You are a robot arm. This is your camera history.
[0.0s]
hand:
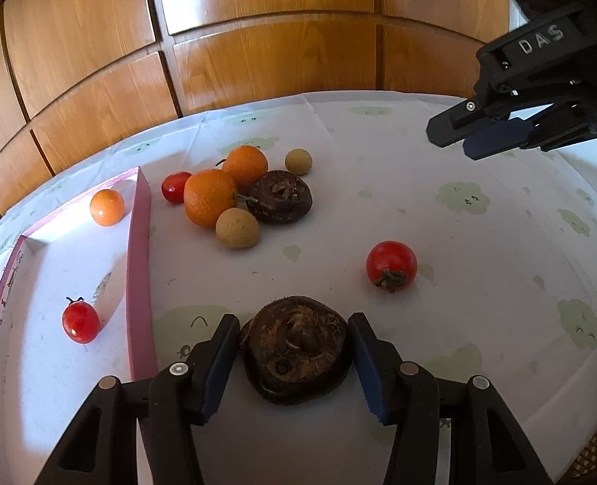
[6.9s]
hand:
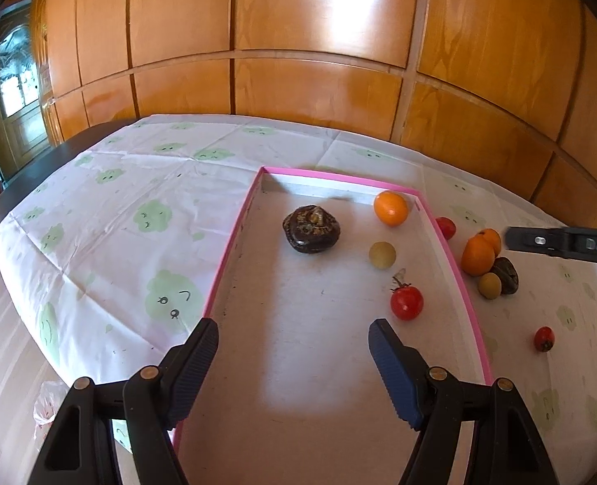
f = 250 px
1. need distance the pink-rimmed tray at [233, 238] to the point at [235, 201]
9.5 cm.
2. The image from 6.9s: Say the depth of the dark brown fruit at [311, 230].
20.5 cm.
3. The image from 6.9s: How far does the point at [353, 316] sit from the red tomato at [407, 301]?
4.1 cm.
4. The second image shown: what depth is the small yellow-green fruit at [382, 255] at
20.2 cm.
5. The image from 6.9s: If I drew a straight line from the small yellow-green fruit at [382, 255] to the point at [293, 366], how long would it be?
11.4 cm.
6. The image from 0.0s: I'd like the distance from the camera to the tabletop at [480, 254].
14.3 cm.
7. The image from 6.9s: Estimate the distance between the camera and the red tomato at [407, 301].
16.6 cm.
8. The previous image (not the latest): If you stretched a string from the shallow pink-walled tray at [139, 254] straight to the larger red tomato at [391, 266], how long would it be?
15.1 cm.
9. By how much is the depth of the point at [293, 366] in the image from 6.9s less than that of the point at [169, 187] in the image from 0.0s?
4.4 cm.
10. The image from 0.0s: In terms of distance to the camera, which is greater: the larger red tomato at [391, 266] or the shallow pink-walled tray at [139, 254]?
The shallow pink-walled tray.
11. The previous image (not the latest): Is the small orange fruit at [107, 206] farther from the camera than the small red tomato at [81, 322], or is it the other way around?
The small orange fruit.
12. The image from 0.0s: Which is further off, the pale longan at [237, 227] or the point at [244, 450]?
The pale longan at [237, 227].
